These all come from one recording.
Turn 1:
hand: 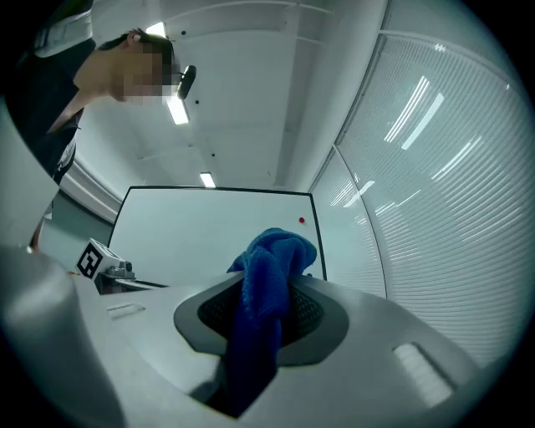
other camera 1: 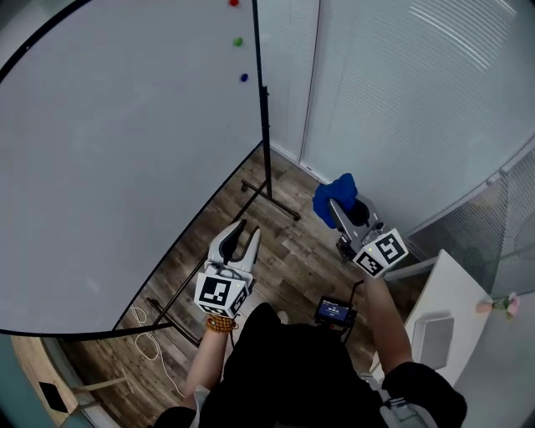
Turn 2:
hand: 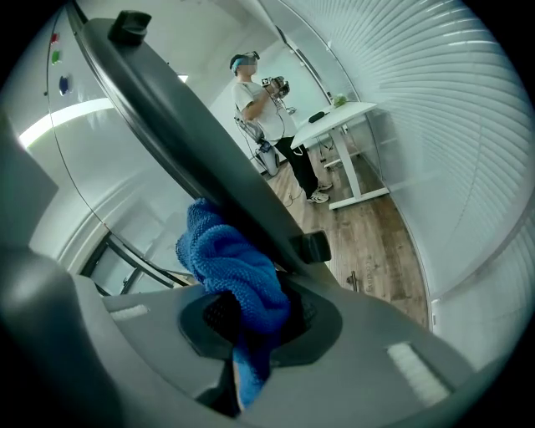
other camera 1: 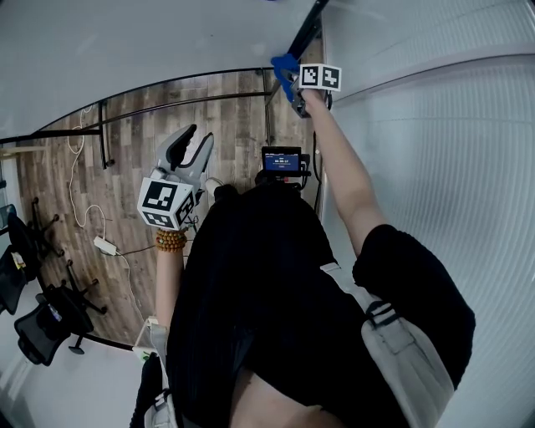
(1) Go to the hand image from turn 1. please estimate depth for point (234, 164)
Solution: 2.47 metres, roughly.
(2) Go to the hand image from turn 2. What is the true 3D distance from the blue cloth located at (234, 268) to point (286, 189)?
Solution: About 1.86 metres apart.
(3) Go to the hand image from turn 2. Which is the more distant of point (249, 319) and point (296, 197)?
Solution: That's point (296, 197).
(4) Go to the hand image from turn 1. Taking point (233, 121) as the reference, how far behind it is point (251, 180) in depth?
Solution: 1.23 metres behind.
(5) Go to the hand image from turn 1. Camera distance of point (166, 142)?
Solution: Its depth is about 1.75 metres.
